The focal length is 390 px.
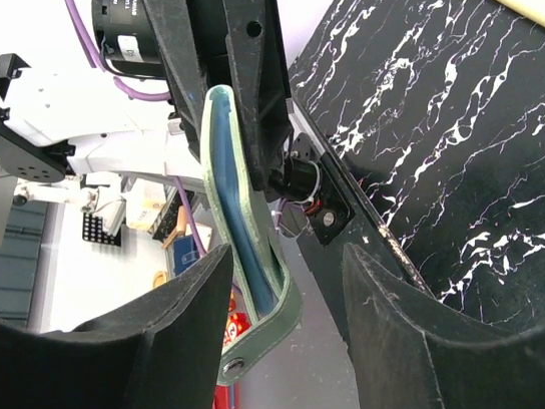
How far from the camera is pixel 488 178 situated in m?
0.371

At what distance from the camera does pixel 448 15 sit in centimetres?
45.2

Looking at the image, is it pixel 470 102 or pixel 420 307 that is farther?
pixel 470 102

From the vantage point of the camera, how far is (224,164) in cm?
14.8

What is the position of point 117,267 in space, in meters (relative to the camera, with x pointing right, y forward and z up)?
(-1.039, 2.690, -0.421)

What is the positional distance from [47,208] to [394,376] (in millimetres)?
3127

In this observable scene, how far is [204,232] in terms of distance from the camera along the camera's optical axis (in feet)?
2.883

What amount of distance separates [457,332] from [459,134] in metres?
0.392

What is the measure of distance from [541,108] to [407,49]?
0.668 feet

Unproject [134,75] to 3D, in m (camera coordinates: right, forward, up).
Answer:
(-0.112, 0.322, 0.105)

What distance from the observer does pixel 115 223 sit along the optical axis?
1.424 meters

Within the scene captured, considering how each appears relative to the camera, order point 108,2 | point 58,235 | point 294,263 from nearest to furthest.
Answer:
1. point 108,2
2. point 294,263
3. point 58,235

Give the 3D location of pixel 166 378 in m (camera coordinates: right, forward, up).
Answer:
(-0.019, 0.073, -0.032)

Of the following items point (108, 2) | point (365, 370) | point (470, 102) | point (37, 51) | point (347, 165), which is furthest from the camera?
point (37, 51)

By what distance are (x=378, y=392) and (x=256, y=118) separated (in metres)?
0.127

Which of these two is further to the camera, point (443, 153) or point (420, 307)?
point (443, 153)

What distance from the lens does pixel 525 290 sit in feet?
1.063

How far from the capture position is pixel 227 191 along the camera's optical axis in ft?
0.474

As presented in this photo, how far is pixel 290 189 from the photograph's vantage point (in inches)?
21.76

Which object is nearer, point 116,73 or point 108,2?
point 108,2

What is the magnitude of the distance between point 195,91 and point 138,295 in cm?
264.9

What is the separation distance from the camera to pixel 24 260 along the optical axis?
2.410 meters

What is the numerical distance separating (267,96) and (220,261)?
0.127m
